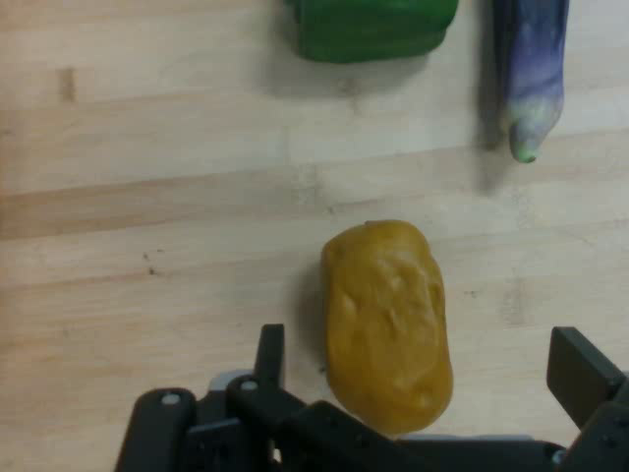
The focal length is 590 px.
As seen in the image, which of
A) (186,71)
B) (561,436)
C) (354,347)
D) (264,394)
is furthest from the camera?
(186,71)

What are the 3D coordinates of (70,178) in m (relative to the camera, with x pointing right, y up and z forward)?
(-0.133, 0.031, 0.326)

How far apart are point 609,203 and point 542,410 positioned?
0.117 m

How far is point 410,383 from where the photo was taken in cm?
24.6

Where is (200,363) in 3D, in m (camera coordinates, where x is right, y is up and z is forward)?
(-0.059, -0.066, 0.307)

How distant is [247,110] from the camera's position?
333 millimetres

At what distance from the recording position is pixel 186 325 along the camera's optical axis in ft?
1.018

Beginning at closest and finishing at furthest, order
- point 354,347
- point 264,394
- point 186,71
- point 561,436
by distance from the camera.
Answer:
1. point 264,394
2. point 354,347
3. point 561,436
4. point 186,71

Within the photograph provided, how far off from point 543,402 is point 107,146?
26.7 centimetres

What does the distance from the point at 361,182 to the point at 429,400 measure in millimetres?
127

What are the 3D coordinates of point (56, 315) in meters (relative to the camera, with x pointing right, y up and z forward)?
(-0.134, -0.042, 0.311)

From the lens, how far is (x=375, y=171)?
326 mm

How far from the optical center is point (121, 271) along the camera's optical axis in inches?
12.43

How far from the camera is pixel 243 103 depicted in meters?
0.334

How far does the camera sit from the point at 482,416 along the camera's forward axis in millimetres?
302

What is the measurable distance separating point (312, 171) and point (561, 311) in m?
0.151

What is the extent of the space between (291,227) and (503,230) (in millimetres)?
114

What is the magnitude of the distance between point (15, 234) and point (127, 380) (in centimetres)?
9.9

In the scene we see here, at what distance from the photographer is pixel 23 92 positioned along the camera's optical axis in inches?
13.18

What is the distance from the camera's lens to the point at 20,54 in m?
0.339

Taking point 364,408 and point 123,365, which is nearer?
point 364,408

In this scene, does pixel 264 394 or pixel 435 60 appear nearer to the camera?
pixel 264 394

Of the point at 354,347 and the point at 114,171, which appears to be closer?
the point at 354,347
